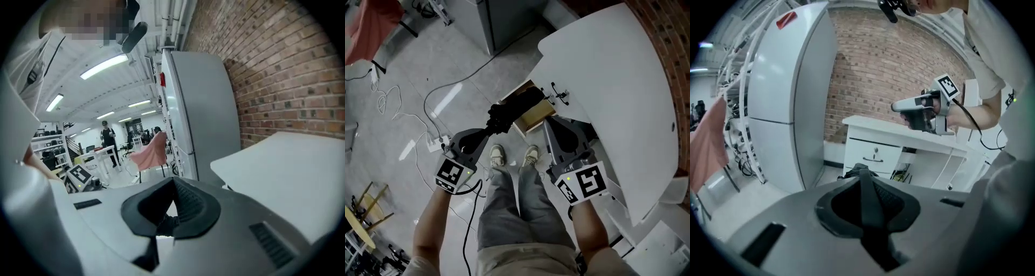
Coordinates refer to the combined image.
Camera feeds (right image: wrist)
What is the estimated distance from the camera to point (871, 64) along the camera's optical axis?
73.3 cm

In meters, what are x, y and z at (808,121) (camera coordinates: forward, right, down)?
(0.544, -0.413, -0.123)

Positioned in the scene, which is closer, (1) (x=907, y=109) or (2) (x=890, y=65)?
(1) (x=907, y=109)

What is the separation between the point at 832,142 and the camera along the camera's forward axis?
1025 mm

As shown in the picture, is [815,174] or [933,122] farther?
[815,174]

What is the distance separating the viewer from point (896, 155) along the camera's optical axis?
43.9 centimetres

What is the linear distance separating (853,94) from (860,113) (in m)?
0.240

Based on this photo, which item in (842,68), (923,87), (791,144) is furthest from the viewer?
(923,87)

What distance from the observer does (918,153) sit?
0.882 meters

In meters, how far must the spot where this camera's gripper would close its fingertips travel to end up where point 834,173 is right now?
1.028

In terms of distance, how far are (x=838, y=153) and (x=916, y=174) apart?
1.008 metres

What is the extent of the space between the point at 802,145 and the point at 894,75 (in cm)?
115.7

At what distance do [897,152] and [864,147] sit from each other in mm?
192

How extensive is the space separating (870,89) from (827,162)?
1.085m

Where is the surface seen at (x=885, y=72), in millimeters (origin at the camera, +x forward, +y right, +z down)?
(769, 258, -741)

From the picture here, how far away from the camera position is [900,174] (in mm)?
1111

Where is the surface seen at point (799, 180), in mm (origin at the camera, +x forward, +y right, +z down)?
(475, -474, 314)

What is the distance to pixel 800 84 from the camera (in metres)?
0.345

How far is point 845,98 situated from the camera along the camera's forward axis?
2.809 feet

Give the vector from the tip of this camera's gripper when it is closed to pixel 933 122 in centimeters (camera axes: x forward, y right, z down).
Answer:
(5.3, 16.4, -9.2)

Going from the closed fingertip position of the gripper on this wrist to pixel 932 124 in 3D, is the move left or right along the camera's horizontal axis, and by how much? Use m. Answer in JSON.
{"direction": "right", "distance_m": 0.164}

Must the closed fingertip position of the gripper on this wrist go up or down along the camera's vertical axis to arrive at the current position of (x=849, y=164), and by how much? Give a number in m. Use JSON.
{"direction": "down", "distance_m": 0.108}

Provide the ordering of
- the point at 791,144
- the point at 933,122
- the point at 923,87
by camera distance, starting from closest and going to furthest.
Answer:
1. the point at 933,122
2. the point at 791,144
3. the point at 923,87

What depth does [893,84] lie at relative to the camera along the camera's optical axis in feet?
2.679

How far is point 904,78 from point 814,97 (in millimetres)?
998

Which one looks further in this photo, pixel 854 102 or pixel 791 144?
pixel 854 102

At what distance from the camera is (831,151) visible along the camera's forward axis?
3.347ft
